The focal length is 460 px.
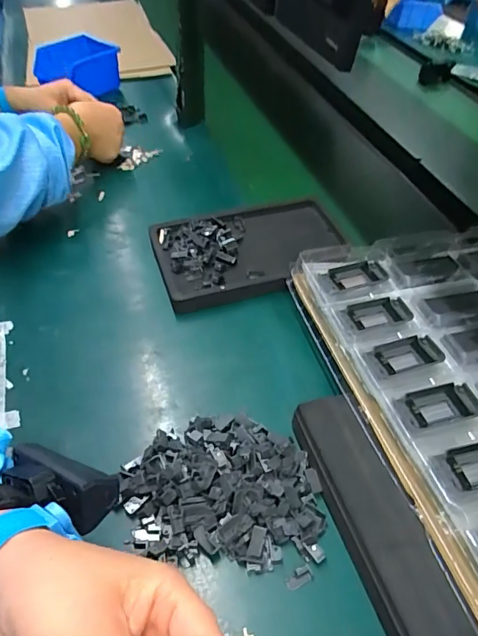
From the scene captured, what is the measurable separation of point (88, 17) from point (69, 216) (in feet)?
2.791

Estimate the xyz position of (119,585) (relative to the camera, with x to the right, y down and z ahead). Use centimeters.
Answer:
(-5.2, 11.6, 18.8)

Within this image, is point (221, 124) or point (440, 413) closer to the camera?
point (440, 413)

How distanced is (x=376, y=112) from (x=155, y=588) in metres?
1.224

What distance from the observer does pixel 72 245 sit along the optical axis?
616mm

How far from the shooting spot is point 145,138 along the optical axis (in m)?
0.872

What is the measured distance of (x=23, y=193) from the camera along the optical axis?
0.546 m

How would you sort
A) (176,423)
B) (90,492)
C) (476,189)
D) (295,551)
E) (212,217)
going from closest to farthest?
1. (90,492)
2. (295,551)
3. (176,423)
4. (212,217)
5. (476,189)

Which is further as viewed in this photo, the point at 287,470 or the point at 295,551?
the point at 287,470

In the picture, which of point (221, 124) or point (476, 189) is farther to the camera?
point (476, 189)

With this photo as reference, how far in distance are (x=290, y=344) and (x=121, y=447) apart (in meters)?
0.206

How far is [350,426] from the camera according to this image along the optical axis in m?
0.405

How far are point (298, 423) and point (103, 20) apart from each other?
1.237m

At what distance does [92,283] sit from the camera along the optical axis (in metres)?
0.572

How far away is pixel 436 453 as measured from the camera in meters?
0.355

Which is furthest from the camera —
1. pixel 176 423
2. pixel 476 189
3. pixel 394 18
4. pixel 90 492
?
pixel 394 18

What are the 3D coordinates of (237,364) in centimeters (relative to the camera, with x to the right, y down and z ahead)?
(-0.1, 5.1, 49.0)

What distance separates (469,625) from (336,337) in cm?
25.1

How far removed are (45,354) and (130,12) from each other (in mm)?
1137

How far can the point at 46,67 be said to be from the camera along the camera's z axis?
2.923 feet

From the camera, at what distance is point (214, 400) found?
0.454 meters

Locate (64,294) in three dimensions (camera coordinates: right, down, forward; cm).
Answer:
(-20.7, -2.6, 55.3)

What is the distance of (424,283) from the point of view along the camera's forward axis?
0.508 metres
